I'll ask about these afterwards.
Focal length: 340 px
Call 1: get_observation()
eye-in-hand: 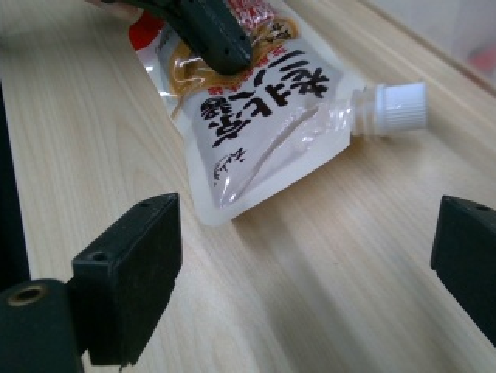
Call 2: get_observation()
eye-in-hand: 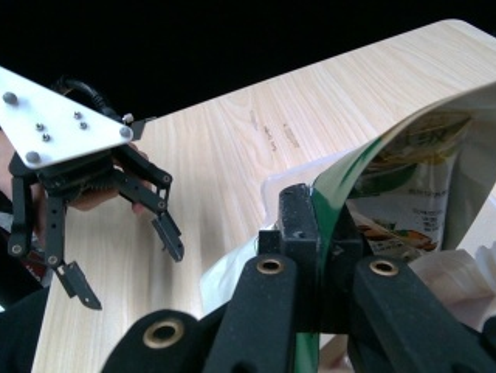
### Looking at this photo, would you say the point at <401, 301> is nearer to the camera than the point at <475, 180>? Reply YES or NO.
YES.

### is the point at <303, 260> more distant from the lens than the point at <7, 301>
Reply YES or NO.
NO.

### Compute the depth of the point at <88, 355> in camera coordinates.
28.9 centimetres.

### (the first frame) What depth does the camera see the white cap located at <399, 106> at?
12.5 centimetres.

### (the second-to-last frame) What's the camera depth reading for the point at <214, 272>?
14.0 centimetres.

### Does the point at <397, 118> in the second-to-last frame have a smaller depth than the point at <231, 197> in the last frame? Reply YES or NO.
YES.

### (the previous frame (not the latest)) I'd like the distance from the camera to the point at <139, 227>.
7.6 centimetres.

